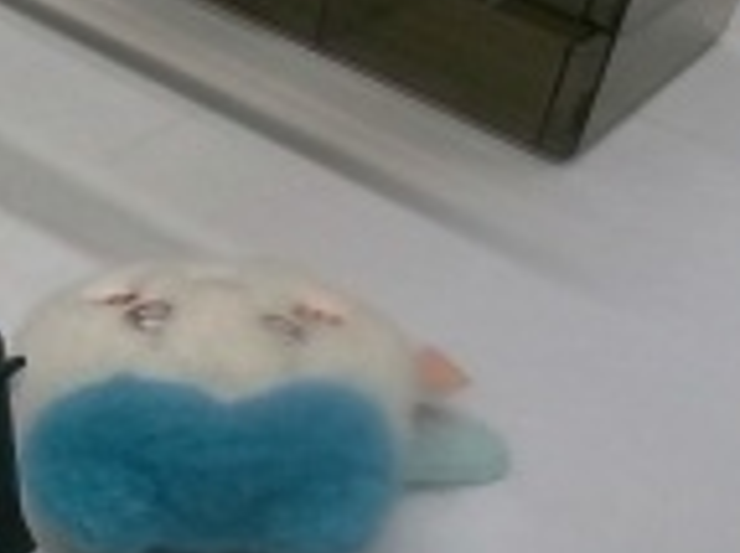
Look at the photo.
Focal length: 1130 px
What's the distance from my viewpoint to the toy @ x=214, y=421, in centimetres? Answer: Roughly 15.8 centimetres.
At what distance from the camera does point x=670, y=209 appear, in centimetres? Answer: Roughly 29.8 centimetres.
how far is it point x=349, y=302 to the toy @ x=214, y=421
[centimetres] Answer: Roughly 3.8 centimetres.
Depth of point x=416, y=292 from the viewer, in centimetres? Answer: Roughly 24.6 centimetres.
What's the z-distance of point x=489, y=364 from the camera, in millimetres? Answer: Roughly 231 millimetres.
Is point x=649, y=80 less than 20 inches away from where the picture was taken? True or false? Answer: True.
